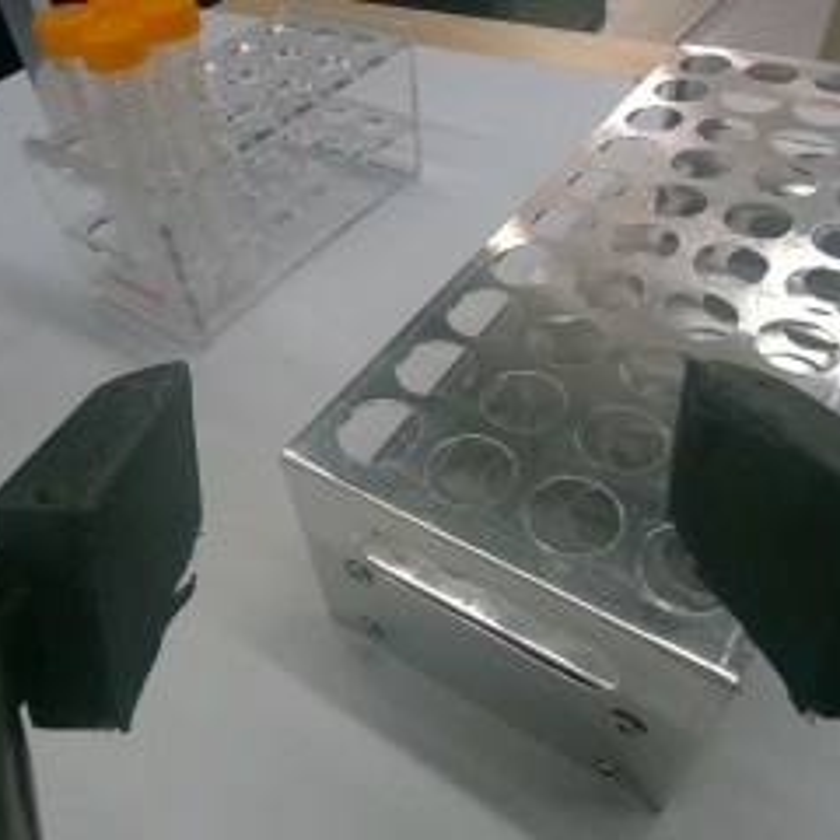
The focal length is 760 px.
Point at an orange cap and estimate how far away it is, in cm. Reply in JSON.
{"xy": [110, 36], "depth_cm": 23.2}
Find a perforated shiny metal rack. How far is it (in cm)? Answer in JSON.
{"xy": [712, 239], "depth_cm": 20.6}
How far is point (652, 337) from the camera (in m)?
0.183
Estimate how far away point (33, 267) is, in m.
0.367
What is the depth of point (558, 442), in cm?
16.5
